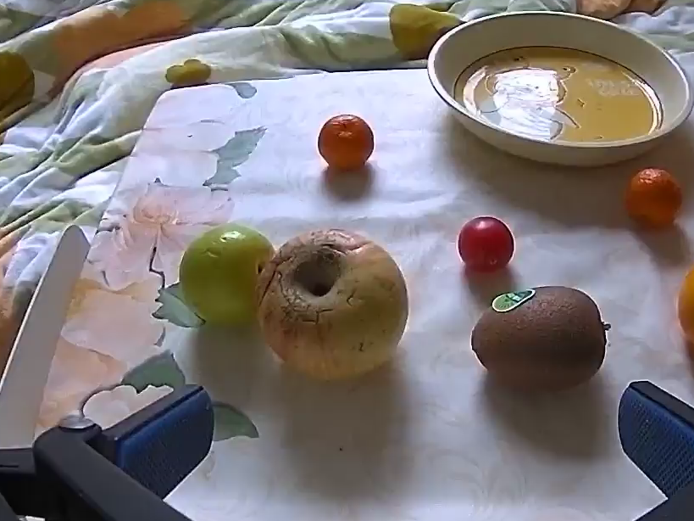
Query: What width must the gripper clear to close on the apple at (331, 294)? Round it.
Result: 7 centimeters.
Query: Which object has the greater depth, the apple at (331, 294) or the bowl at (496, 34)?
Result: The bowl.
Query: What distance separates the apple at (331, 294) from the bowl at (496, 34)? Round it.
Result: 33 centimeters.
